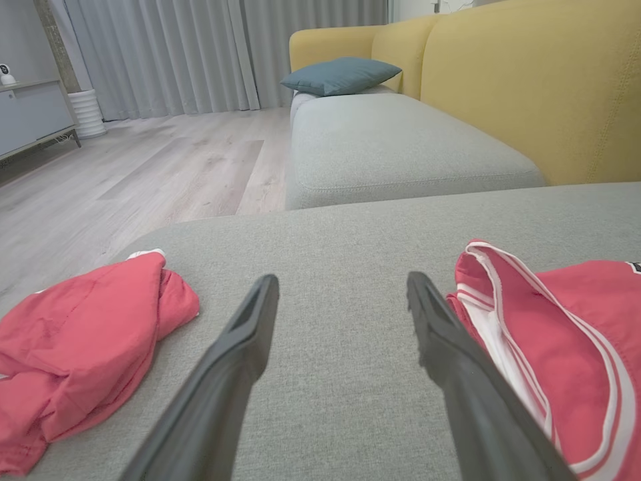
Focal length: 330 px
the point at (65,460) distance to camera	0.21 m
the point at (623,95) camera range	0.55 m
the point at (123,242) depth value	1.23 m
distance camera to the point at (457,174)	0.66 m
